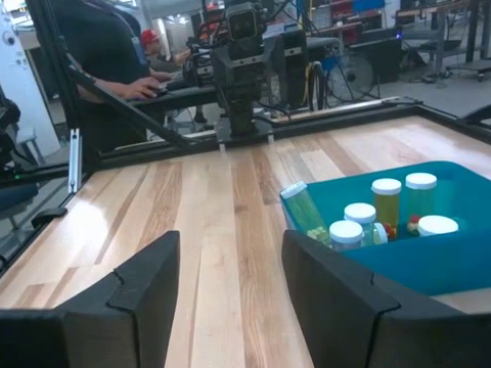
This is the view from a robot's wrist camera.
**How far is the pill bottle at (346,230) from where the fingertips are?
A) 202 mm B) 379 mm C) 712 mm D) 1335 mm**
A

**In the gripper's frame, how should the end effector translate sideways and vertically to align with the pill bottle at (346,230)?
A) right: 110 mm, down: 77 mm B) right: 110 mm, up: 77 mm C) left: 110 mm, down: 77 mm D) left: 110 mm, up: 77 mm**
A

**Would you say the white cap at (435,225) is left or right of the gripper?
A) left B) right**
B

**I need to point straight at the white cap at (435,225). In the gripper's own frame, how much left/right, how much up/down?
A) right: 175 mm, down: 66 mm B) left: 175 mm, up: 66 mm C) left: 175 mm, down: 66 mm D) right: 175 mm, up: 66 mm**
A

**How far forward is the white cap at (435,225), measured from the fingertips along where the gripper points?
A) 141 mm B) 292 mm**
A

